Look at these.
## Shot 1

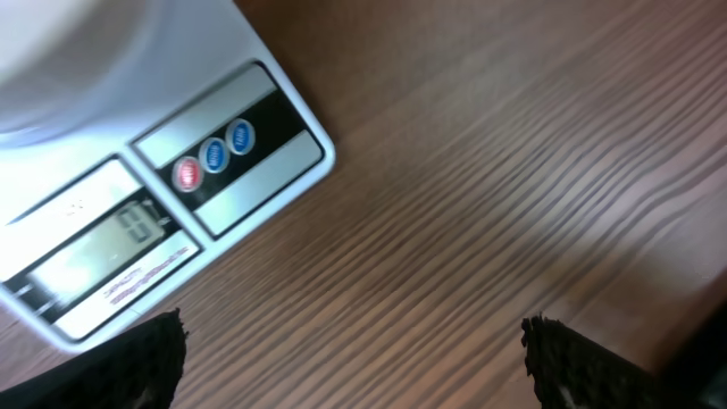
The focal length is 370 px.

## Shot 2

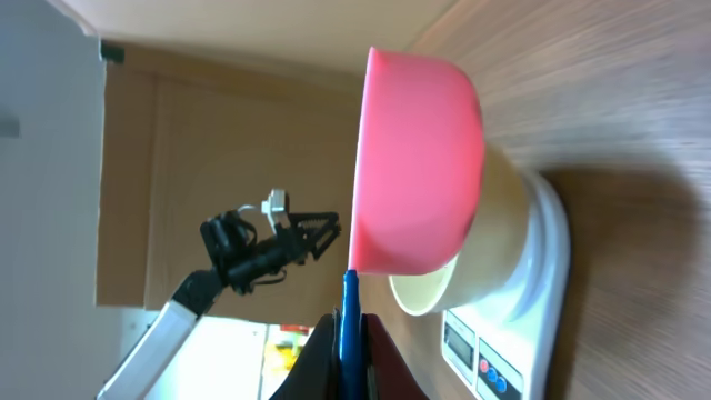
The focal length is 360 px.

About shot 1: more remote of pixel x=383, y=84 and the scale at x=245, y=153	pixel x=383, y=84
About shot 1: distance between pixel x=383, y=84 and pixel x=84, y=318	182 millimetres
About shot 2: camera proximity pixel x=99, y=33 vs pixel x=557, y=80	pixel x=557, y=80
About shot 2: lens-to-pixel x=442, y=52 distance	570 millimetres
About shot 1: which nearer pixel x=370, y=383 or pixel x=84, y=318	pixel x=84, y=318
